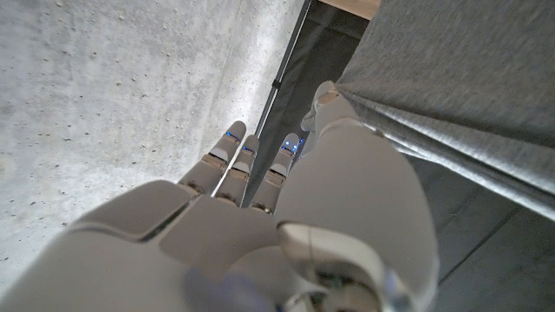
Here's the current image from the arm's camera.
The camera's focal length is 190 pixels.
Pixel (81, 36) and pixel (335, 13) differ in depth, and the closer of them is pixel (81, 36).
The distance between the camera and pixel (175, 37) comes out to 44 cm.
Along the camera's viewing axis, pixel (52, 203) is 41 cm out.
Between pixel (288, 51) and pixel (197, 77), the more distant from the lens is pixel (288, 51).
